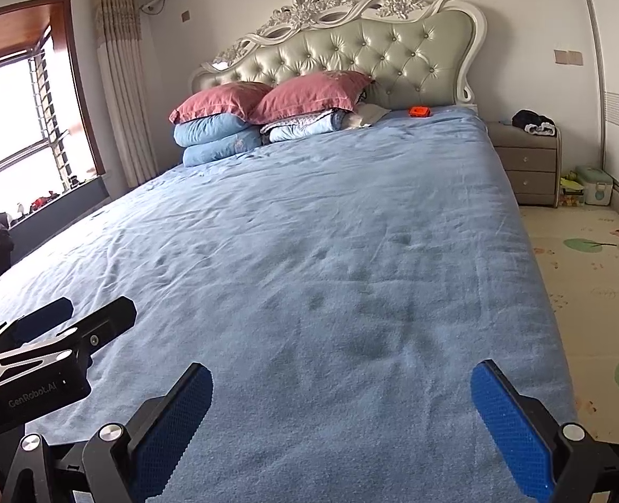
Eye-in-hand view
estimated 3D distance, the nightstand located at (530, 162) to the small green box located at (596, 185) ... 0.50 meters
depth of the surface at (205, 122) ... 1.81 meters
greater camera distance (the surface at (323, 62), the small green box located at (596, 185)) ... the surface at (323, 62)
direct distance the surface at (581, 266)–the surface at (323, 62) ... 1.82 meters
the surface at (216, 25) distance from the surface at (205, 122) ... 1.01 meters
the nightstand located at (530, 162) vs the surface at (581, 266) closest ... the surface at (581, 266)
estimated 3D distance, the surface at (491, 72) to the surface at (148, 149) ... 2.48 meters
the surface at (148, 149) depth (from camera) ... 2.28 meters
